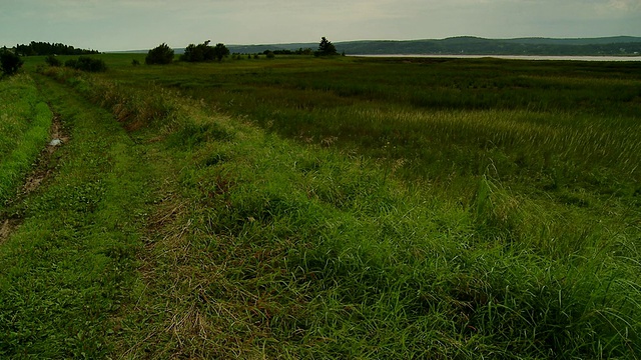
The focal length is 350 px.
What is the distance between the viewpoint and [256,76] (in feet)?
115

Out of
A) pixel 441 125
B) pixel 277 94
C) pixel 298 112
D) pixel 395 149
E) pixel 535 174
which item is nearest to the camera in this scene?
pixel 535 174

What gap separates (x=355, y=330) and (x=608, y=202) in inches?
269

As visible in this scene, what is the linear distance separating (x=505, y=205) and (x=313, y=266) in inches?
120

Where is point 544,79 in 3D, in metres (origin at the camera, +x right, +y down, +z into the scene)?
(19.46, -8.75, 30.03)

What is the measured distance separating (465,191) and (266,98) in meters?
15.9

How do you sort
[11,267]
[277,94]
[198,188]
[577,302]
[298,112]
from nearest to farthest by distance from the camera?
[577,302] → [11,267] → [198,188] → [298,112] → [277,94]

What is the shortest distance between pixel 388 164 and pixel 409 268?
5.30m

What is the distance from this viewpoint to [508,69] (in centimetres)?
4319

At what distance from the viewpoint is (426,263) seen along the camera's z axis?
3.90m

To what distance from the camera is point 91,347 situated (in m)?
3.29

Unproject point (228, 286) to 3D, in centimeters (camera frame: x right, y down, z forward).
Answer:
(-109, 126, 409)

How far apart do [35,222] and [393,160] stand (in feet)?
25.2

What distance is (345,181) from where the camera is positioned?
6340 millimetres

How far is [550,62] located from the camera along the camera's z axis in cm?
5919

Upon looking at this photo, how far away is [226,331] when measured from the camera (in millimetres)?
3514

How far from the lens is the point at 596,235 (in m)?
4.67

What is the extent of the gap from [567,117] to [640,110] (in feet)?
16.0

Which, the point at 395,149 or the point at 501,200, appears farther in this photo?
the point at 395,149

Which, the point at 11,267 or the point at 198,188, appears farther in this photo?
the point at 198,188

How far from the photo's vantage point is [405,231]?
457cm

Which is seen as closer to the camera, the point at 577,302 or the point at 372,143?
the point at 577,302

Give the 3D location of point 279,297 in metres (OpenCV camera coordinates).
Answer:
(-0.46, 1.33, 3.92)
